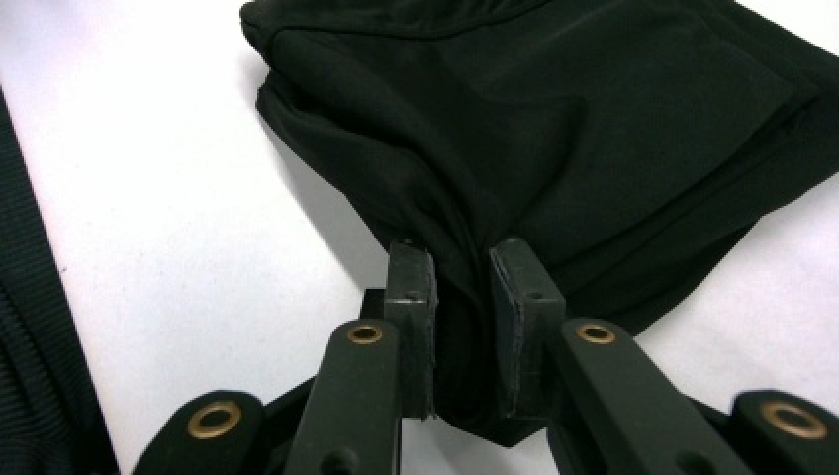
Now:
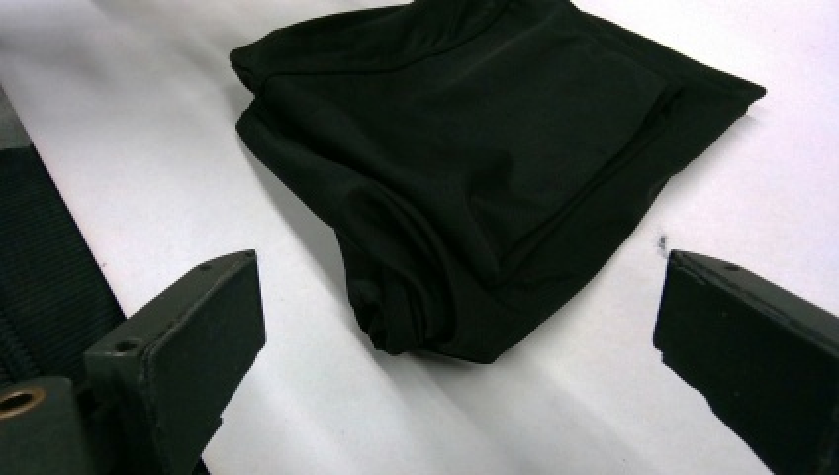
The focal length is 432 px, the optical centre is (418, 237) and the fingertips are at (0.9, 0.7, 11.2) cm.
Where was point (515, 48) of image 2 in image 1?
[594, 27]
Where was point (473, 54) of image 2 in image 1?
[539, 31]
